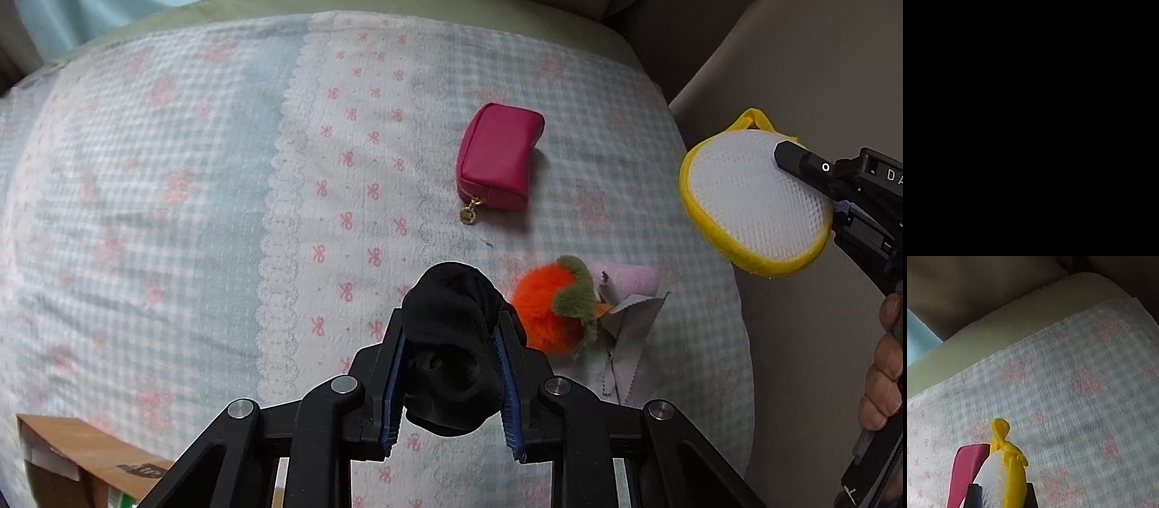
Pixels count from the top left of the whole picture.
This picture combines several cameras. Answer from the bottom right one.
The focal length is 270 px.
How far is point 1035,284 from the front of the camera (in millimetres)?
553

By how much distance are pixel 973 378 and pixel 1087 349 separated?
0.204 m

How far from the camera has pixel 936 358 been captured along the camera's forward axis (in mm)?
571

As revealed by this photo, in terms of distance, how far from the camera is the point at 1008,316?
1.786 feet

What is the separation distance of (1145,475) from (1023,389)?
0.220 m

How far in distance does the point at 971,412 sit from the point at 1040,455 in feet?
0.497

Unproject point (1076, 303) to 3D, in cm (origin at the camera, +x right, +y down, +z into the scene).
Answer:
(8.4, -14.7, 48.8)

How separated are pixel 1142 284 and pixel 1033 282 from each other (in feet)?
0.797

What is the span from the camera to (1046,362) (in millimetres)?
423

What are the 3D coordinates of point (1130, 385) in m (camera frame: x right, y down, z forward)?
(0.130, 0.001, 0.346)

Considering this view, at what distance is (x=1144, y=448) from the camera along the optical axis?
0.971ft

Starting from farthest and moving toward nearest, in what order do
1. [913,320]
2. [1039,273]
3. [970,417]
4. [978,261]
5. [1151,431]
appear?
[913,320] > [1039,273] > [978,261] > [970,417] > [1151,431]

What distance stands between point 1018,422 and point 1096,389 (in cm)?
12.1

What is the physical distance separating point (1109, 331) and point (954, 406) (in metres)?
0.286

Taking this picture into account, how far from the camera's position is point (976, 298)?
561 millimetres

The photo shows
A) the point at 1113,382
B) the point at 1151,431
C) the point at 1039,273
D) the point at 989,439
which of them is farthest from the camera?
the point at 1039,273

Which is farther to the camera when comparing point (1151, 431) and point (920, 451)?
point (920, 451)

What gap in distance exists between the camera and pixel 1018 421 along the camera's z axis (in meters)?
0.390

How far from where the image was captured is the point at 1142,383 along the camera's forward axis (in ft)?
1.110

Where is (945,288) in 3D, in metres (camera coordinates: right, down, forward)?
(-0.174, -0.199, 0.523)

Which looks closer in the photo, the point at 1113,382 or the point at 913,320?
the point at 1113,382

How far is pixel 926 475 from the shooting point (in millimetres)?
407

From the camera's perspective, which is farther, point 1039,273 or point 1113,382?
point 1039,273
